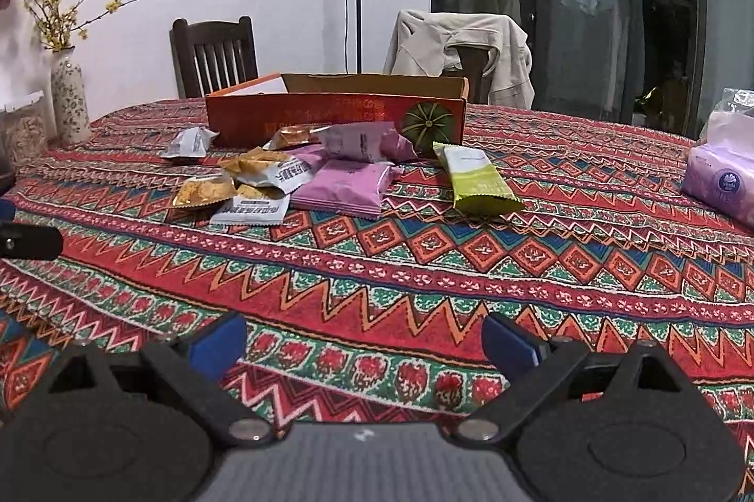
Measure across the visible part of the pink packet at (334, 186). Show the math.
True size ≈ 6.5 cm
Edge pixels: (306, 184), (386, 190)
Apparent size = sqrt((386 - 306)^2 + (190 - 184)^2) = 80 px
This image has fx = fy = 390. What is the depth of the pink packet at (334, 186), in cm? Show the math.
Depth = focal length * true size / apparent size = 390 * 6.5 / 80 = 31.7 cm
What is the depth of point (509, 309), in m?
0.197
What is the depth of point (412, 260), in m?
0.245
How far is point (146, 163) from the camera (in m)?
0.437
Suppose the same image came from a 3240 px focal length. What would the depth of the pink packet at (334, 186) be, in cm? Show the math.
Depth = focal length * true size / apparent size = 3240 * 6.5 / 80 = 263.2 cm
